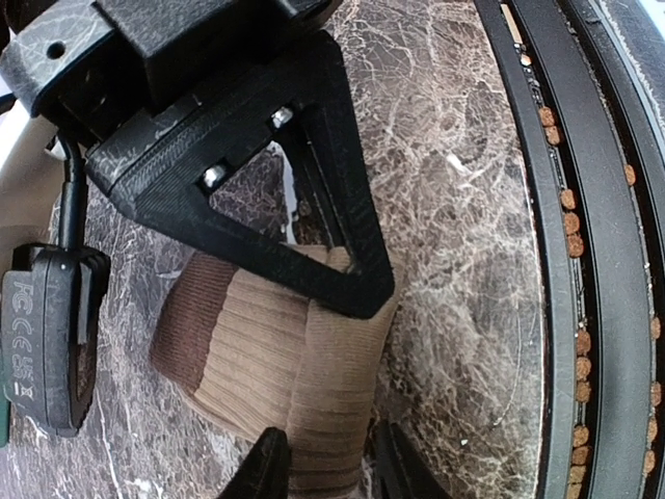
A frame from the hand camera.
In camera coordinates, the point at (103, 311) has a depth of 19.8 centimetres.
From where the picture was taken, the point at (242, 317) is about 14.8 centimetres away.
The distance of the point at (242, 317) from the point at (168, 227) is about 8.3 centimetres.
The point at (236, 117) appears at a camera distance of 7.3 centimetres.
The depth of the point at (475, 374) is 10.7 centimetres.
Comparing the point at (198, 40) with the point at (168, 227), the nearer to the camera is the point at (198, 40).
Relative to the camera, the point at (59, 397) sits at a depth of 6.6 centimetres.
